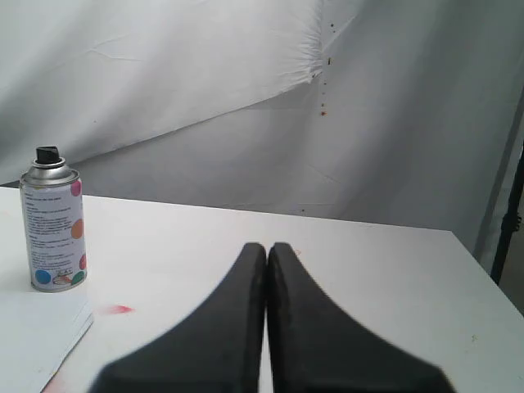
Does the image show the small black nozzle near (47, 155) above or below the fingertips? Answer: above
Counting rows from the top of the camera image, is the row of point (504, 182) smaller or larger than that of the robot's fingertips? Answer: smaller
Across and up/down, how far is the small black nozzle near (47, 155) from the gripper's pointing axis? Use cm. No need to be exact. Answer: left by 22cm, then down by 5cm
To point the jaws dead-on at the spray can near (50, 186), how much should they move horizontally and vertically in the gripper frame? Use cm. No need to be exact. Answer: left by 22cm, then down by 8cm
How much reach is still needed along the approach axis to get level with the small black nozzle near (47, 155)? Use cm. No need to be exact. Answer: about 31cm
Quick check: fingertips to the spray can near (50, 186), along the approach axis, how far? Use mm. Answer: about 295mm
